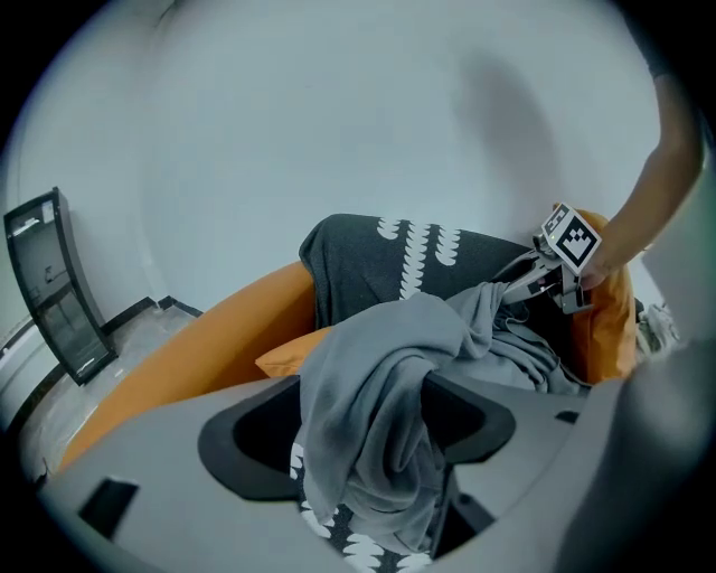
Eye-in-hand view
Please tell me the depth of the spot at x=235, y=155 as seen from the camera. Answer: I'd estimate 17.5 inches.
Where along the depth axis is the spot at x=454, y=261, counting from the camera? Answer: The depth is 13.5 inches.
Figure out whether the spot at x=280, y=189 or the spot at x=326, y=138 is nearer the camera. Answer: It's the spot at x=326, y=138.
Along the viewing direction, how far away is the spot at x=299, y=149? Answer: The depth is 16.2 inches.
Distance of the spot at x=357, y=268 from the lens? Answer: Its depth is about 15.1 inches.
